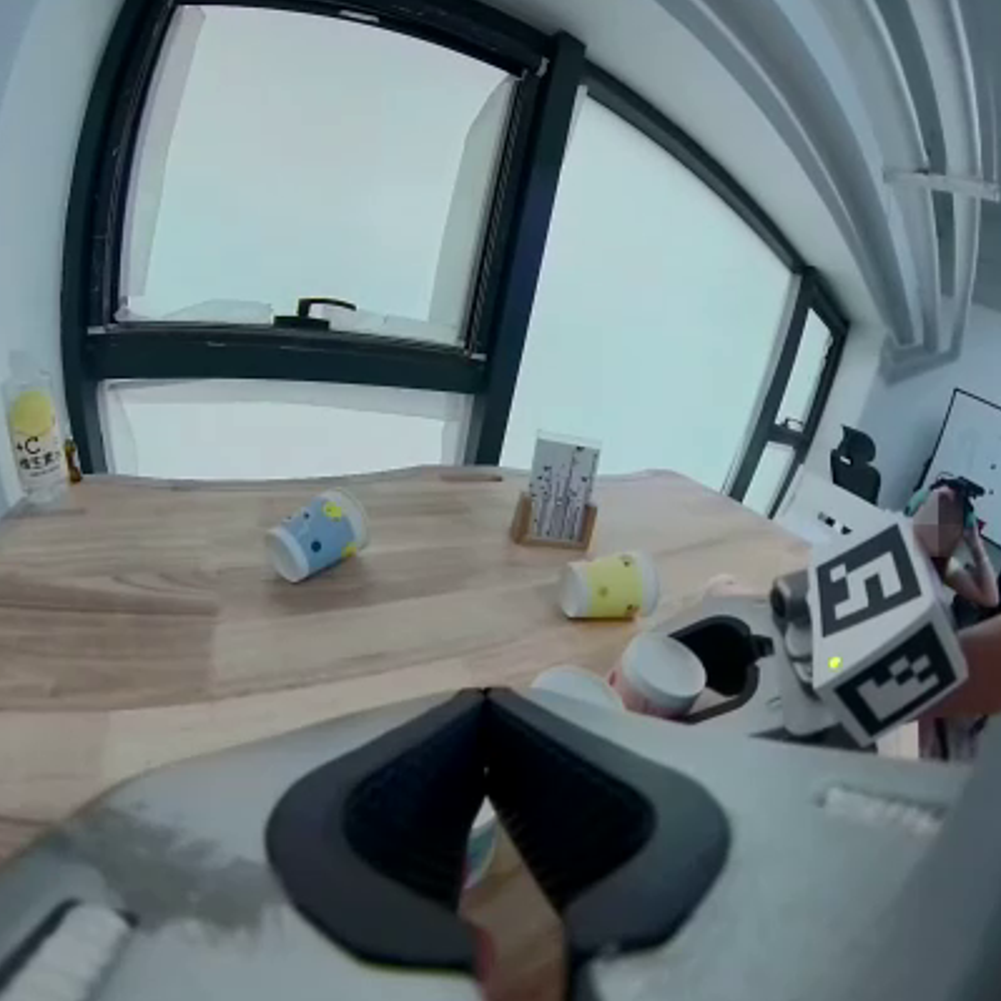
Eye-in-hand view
width of the blue paper cup at pixel (319, 533), in centimetres? Answer in a sentence. The real-world width of the blue paper cup at pixel (319, 533) is close to 6.1cm.
Can u tell how long the blue paper cup at pixel (319, 533) is
(Unit: centimetres) Answer in a sentence. Measured end to end, the blue paper cup at pixel (319, 533) is approximately 9.6cm.
I'd like the distance from the camera to the yellow-printed cup at pixel (615, 588). (Unit: centimetres) Answer in a sentence. Measured from the camera, the yellow-printed cup at pixel (615, 588) is 34.0cm away.
What distance is the white cup at pixel (658, 676) from the camera at, in centimetres? Answer in a sentence. The white cup at pixel (658, 676) lies at roughly 20.8cm from the camera.
